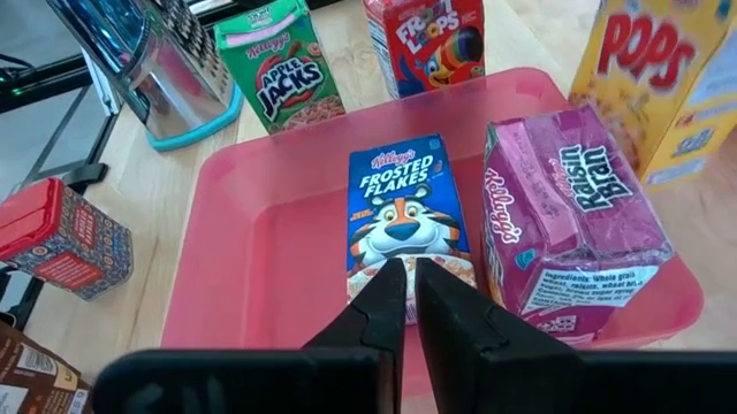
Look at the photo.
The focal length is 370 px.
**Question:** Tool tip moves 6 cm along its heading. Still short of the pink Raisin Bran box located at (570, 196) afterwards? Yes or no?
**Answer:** no

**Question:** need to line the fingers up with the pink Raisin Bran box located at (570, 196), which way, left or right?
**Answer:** right

